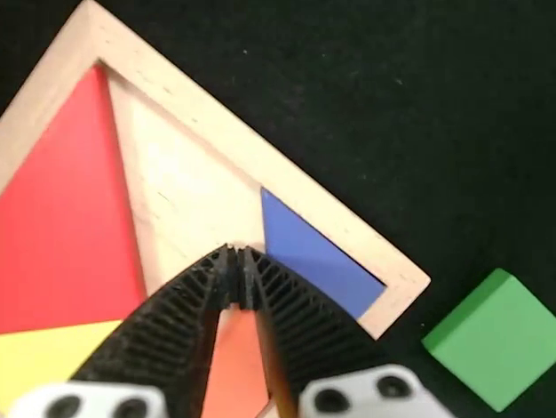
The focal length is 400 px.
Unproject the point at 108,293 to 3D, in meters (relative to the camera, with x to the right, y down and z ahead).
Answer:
(-0.050, 0.025, 0.119)

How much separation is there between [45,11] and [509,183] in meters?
0.140

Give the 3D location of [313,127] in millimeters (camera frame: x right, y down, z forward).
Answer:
(10, -23, 116)

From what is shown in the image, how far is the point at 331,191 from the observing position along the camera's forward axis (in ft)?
0.397

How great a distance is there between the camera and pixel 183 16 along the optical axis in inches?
4.15

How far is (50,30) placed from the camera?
0.103 meters

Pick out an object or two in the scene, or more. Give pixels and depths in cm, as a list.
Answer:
- wooden tray (214, 130): 11.1 cm

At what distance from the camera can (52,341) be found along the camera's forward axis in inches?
4.84

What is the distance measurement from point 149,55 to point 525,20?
10.5 centimetres

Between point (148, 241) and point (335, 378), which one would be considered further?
point (148, 241)

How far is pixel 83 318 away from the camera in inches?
4.74

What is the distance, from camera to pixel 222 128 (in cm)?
11.1

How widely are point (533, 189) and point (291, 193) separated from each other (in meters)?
0.076

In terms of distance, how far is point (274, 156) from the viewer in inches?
4.51

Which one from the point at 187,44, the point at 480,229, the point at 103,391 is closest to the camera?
the point at 103,391

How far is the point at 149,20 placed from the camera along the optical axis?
0.344 feet

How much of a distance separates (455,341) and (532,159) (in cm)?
6.1

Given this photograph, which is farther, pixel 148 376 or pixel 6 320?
pixel 6 320
